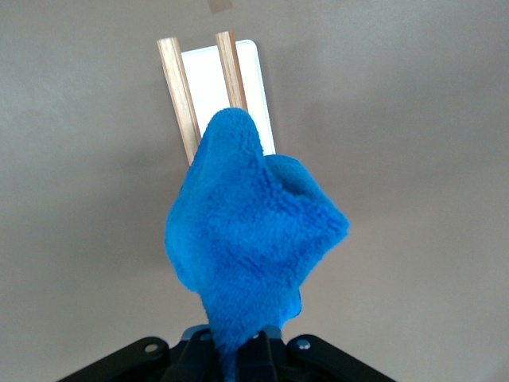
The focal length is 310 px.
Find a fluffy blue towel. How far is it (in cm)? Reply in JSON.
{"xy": [251, 223], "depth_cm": 13.1}
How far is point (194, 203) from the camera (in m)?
0.143
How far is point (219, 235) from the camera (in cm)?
13.2
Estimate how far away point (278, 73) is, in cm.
35.6
